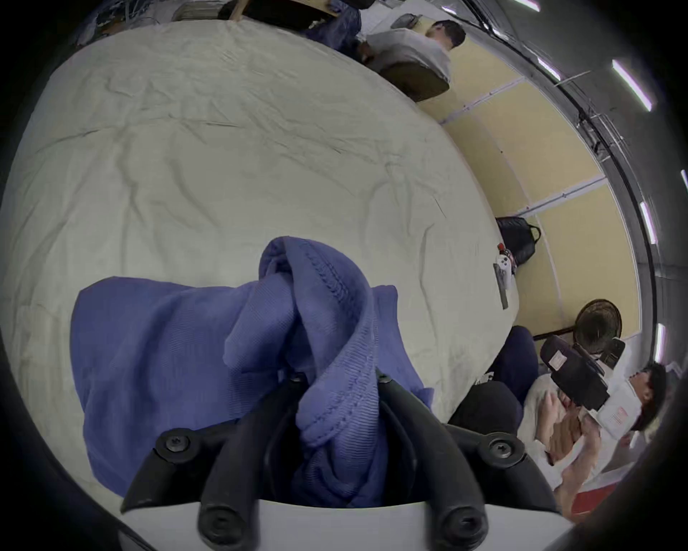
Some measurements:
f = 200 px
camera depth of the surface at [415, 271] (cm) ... 26.3
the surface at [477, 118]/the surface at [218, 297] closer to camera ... surface at [218, 297]
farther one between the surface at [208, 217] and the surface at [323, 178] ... surface at [323, 178]
